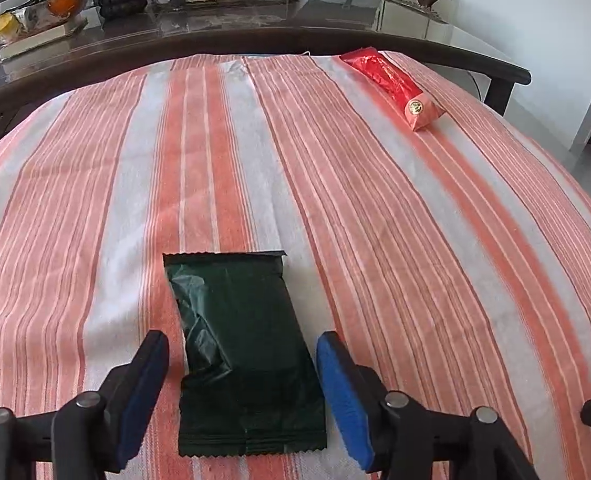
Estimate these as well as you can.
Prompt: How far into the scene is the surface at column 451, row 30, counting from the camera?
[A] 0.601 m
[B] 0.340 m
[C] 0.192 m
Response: [A] 0.601 m

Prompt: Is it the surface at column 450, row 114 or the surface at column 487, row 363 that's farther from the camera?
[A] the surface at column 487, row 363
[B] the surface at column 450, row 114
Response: [B] the surface at column 450, row 114

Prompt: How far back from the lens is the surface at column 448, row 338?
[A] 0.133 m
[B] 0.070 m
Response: [A] 0.133 m

